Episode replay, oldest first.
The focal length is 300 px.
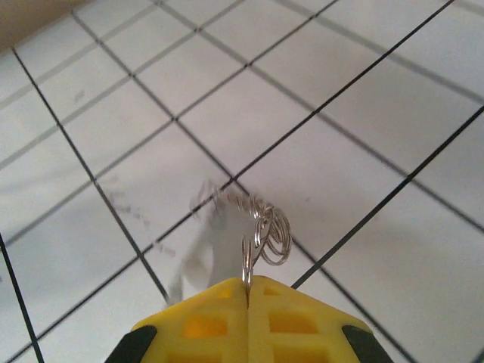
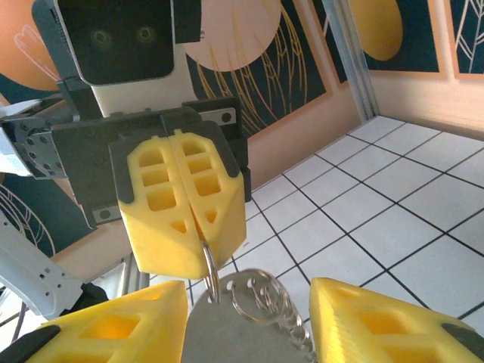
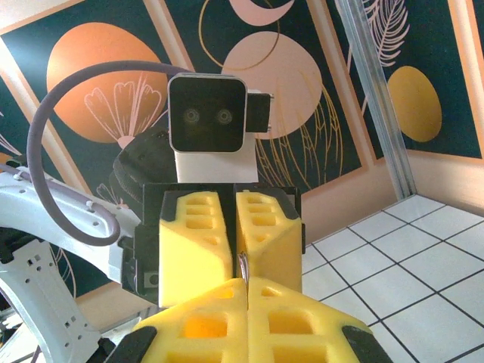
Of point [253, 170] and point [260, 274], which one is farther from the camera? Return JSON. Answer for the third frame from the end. {"estimate": "point [253, 170]"}
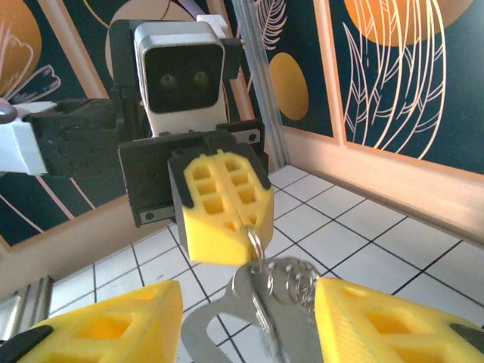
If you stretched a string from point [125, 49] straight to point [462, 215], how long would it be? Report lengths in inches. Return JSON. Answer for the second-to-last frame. {"estimate_in": 31.8}
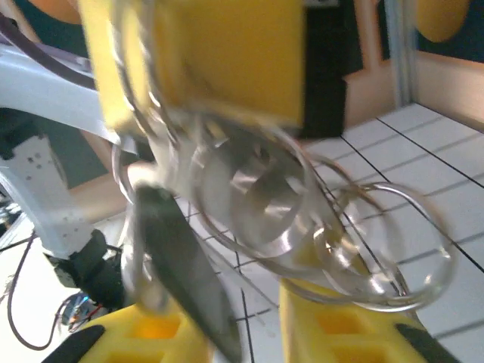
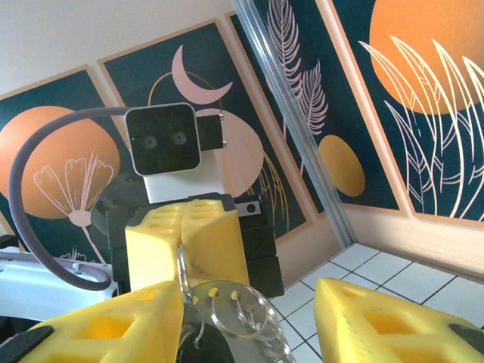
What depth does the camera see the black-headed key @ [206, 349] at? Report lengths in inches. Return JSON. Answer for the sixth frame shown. {"estimate_in": 3.9}
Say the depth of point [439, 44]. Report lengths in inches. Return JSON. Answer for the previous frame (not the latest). {"estimate_in": 24.1}
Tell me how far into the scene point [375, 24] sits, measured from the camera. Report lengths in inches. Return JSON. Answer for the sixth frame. {"estimate_in": 19.7}
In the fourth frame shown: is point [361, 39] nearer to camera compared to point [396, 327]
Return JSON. {"estimate": false}
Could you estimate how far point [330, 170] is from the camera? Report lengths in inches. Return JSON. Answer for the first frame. {"estimate_in": 9.8}
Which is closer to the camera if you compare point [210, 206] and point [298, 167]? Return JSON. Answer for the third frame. {"estimate": "point [210, 206]"}
